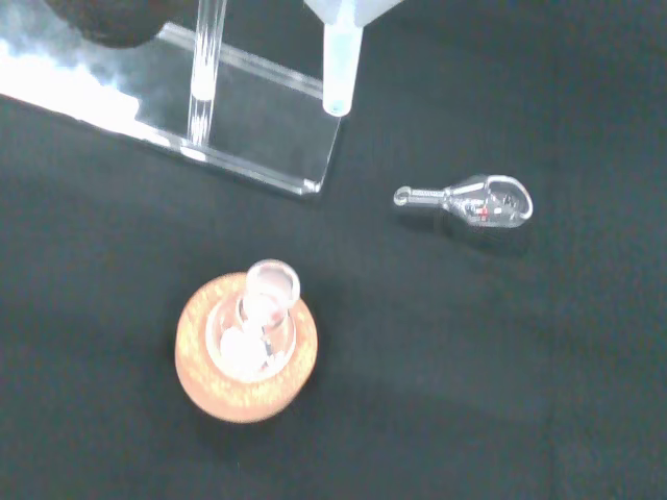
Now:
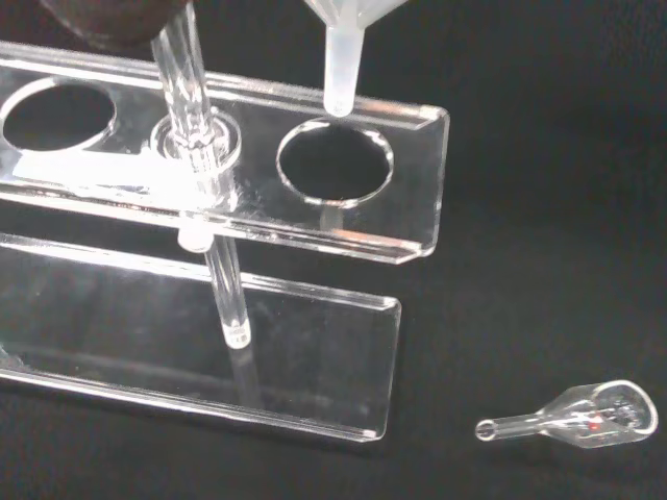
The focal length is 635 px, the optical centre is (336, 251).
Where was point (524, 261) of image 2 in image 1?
[450, 90]
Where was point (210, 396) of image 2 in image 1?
[172, 132]
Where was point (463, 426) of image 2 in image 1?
[384, 197]
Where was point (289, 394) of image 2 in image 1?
[242, 144]
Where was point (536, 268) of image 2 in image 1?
[458, 96]
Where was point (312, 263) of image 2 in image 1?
[272, 50]
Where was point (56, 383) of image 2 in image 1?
[29, 93]
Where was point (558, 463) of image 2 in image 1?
[451, 233]
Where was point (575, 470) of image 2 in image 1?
[464, 240]
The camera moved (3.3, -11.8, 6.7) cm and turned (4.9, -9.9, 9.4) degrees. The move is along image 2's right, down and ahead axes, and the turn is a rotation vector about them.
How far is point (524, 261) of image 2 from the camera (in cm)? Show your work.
In image 1: (450, 90)
Lens distortion: small
Without the rotation = (450, 90) rotated by (-4.9, 9.9, -9.4) degrees = (539, 115)
Parallax in y = 115 − 261 = -146 px
Pixels from centre = 115 − 251 = -136 px
Depth = (focal length × move down − pixels from centre × move ahead) ÷ parallax = (635 × (-11.8) − (-136) × 6.7) ÷ (-146) = (-7493 − (-911.2)) ÷ (-146) = -6581.8 ÷ (-146) = 45.1 cm
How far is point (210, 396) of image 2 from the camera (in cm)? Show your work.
In image 1: (172, 132)
Lens distortion: small
Without the rotation = (172, 132) rotated by (-4.9, 9.9, -9.4) degrees = (274, 208)
Parallax in y = 208 − 396 = -188 px
Pixels from centre = 208 − 251 = -43 px
Depth = (focal length × move down − pixels from centre × move ahead) ÷ parallax = (635 × (-11.8) − (-43) × 6.7) ÷ (-188) = (-7493 − (-288.1)) ÷ (-188) = -7204.9 ÷ (-188) = 38.3 cm
